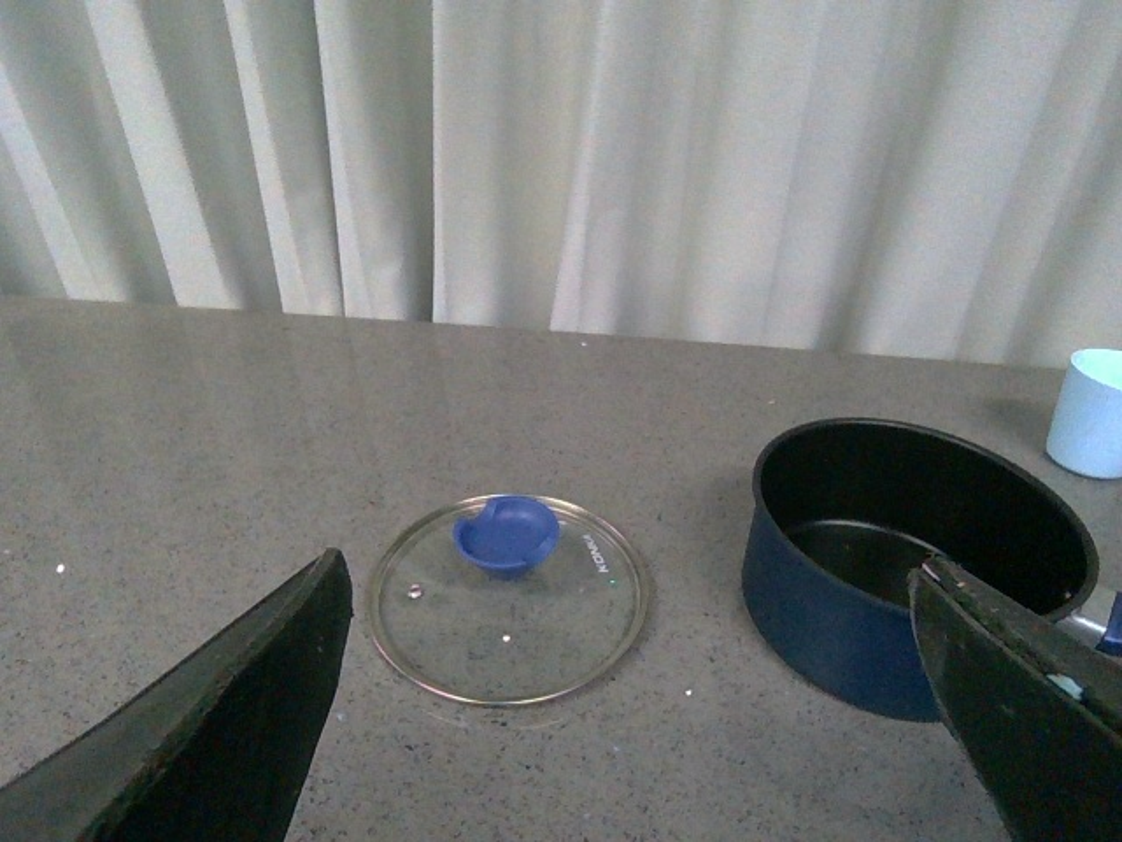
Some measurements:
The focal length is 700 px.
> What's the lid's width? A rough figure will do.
~12 centimetres
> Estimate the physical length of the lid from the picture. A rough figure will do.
~17 centimetres
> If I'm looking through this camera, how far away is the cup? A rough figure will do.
~53 centimetres
